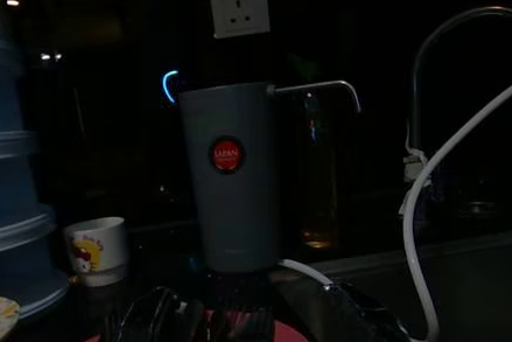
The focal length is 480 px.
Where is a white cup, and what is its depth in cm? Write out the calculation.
Position in the image: (95, 242)
Edge pixels: (68, 256), (126, 248)
Size in pixels = √((126 − 68)² + (256 − 248)²) = 59 px
Physical size ≈ 7.8 cm
Distance from the camera = focal length × physical size ÷ size in pixels = 480 × 7.8 ÷ 59 = 63.5 cm
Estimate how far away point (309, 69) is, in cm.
66.3
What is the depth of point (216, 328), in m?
0.43
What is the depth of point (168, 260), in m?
0.73
